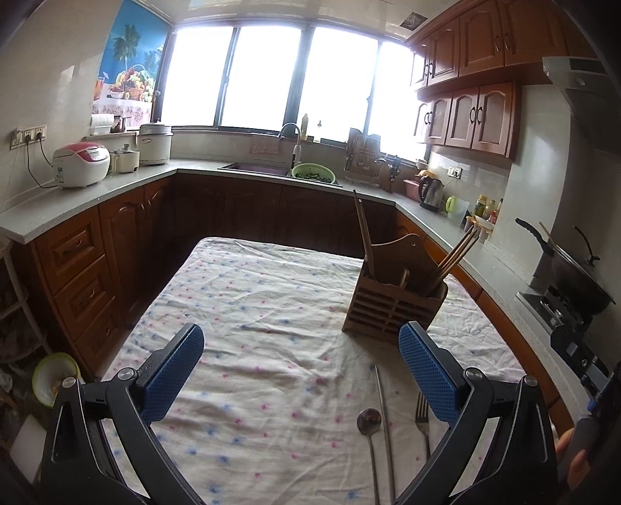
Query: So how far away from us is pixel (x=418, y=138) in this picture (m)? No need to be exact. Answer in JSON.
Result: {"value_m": 1.6}
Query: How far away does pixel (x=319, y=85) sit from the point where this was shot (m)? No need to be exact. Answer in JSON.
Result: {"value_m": 1.7}
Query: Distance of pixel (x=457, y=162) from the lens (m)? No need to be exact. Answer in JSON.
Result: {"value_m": 1.5}
